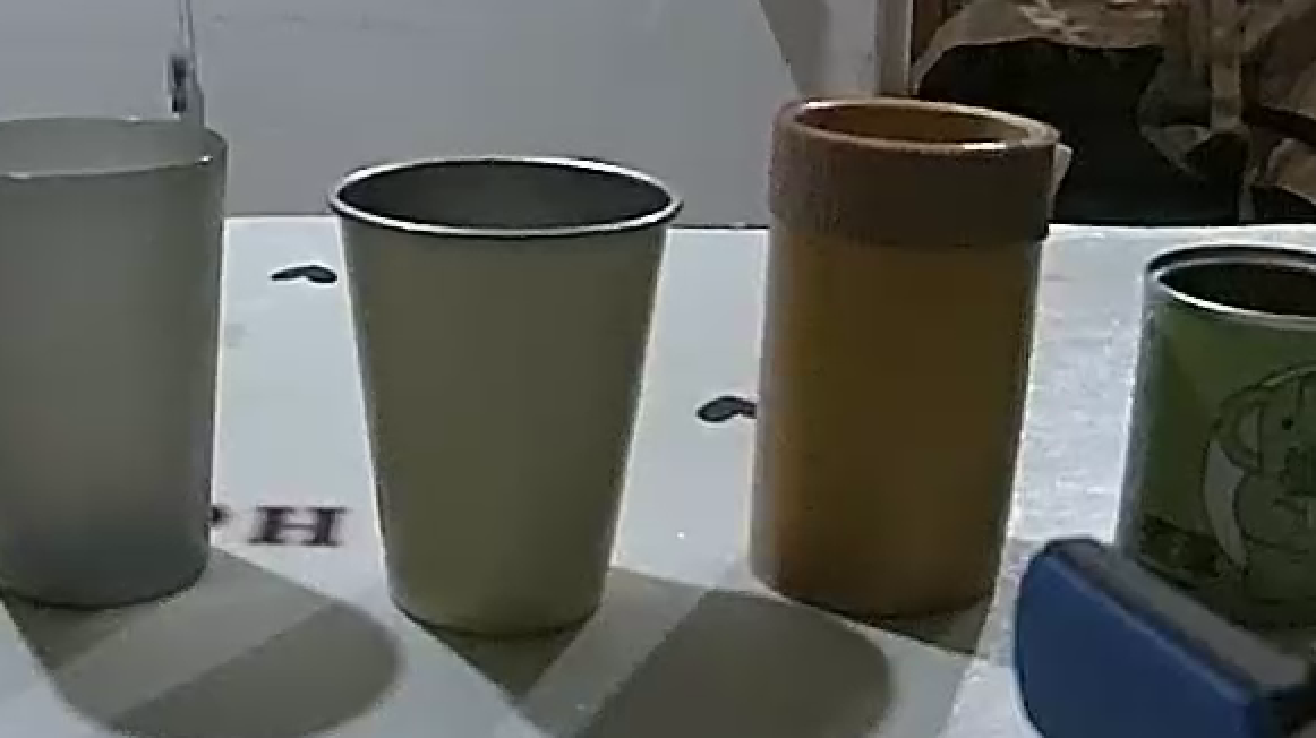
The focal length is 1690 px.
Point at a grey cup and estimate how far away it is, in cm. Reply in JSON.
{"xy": [78, 236], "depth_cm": 37.6}
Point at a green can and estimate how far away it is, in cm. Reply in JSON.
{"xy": [1271, 358], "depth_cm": 36.9}
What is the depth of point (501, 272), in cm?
36.2
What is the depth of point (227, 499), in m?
0.466
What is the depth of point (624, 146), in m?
1.384
